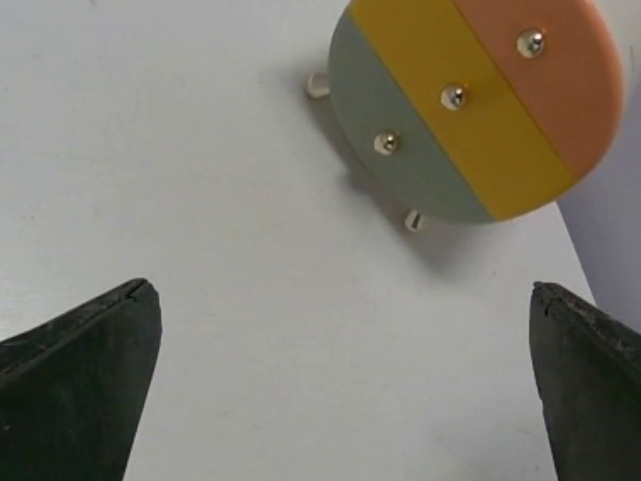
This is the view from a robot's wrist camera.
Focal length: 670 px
How far is point (587,229) from where the picture was taken?
(A) 69.4 inches (B) 34.5 inches (C) 17.1 inches (D) 8.5 inches
(B)
What's the depth of point (248,90) in this frame?
(A) 11.7 inches (B) 22.5 inches
(B)
Who's farther from the camera here, point (119,300) or point (221,53)?
(A) point (221,53) (B) point (119,300)
(A)
